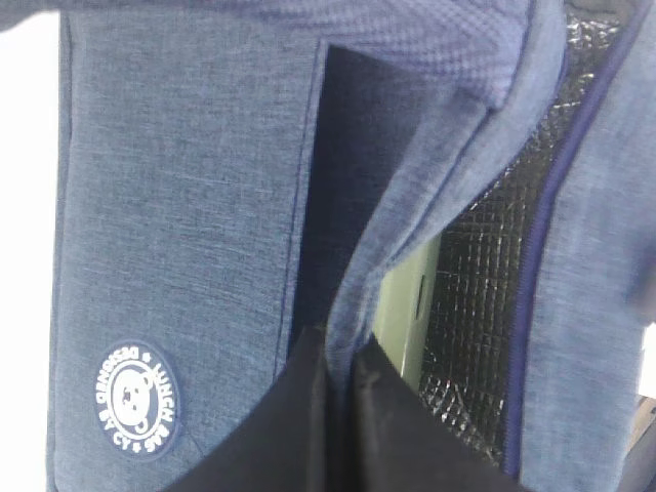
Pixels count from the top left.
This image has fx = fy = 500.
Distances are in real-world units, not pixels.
**Question:** How much is the distance from the point at 241,467 to the point at 441,453? A rough figure will do.
**Answer:** 0.03 m

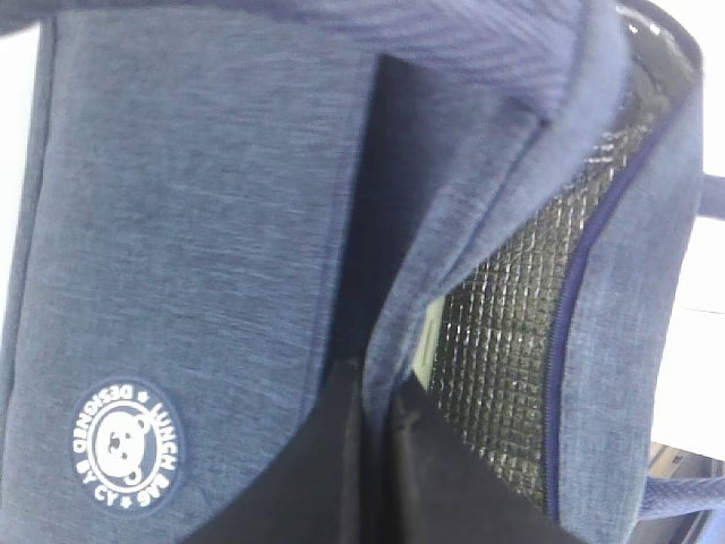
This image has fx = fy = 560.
**Question:** How much is the distance from the point at 241,508 to the point at 175,296? A rough figure will do.
**Answer:** 0.10 m

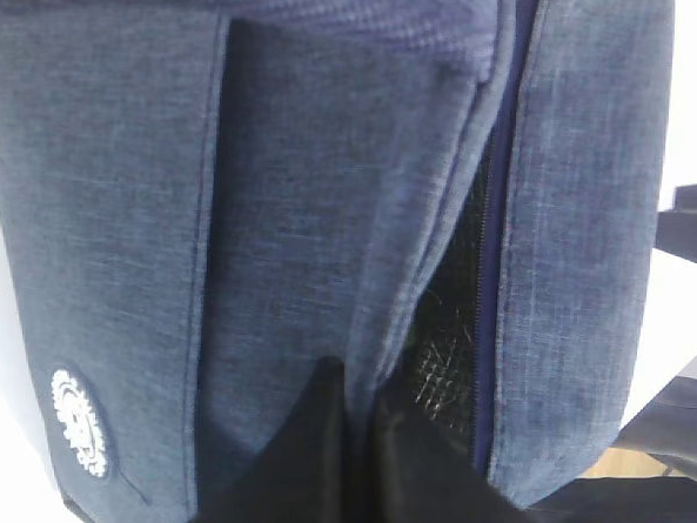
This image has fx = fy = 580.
**Question:** How much is the distance from the point at 423,491 to the point at 268,483? A rough figure will do.
**Answer:** 0.02 m

